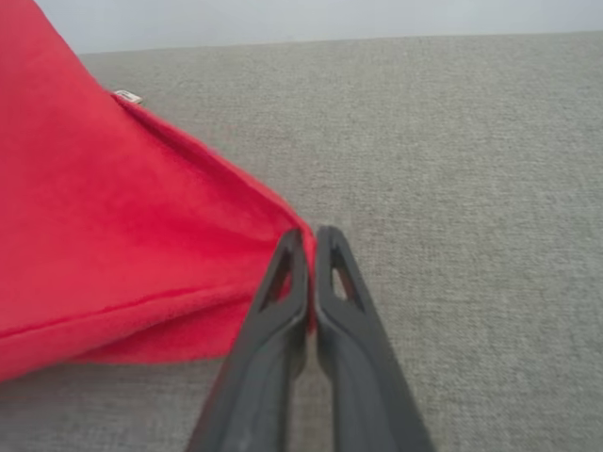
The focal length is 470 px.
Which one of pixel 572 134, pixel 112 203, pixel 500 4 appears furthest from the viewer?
pixel 500 4

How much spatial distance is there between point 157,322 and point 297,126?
0.120 m

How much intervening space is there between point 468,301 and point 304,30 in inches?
15.34

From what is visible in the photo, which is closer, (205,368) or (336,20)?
(205,368)

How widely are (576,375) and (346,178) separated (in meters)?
0.109

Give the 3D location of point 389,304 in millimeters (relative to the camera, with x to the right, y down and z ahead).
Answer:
(29, 26, 152)

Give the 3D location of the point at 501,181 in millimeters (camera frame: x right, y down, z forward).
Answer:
(83, -18, 185)

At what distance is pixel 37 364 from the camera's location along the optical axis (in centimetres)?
14.1

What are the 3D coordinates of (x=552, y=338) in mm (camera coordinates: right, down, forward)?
(76, 34, 138)

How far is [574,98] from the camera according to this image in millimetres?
225

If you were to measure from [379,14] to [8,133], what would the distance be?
0.369 m

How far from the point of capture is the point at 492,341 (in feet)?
0.459

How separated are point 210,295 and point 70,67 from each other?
10.9 centimetres

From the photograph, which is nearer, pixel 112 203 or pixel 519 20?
pixel 112 203

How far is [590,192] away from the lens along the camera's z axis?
0.577 feet

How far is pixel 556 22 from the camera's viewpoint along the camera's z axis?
1.372 feet

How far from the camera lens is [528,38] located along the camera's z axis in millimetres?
300

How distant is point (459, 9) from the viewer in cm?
42.6

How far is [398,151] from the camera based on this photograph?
20.5cm

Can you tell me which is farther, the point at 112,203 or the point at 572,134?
the point at 572,134

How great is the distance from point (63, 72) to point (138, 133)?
4.2cm

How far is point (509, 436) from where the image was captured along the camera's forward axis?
12.3 cm

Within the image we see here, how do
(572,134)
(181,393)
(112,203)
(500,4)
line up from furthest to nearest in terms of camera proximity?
(500,4), (572,134), (112,203), (181,393)
